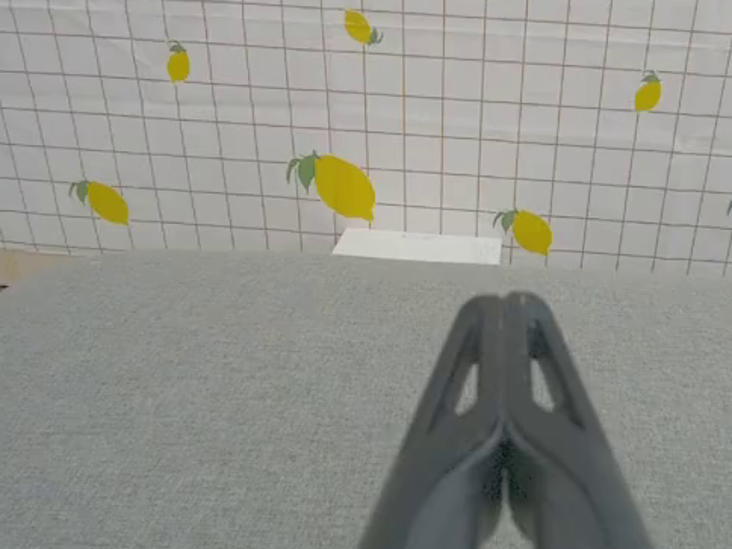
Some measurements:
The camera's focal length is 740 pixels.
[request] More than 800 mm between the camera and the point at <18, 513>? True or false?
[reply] False.
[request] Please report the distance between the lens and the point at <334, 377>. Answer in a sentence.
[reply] The camera is separated from the point at <334, 377> by 372 mm.
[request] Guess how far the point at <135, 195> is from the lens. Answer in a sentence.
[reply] The point at <135, 195> is at a depth of 1110 mm.
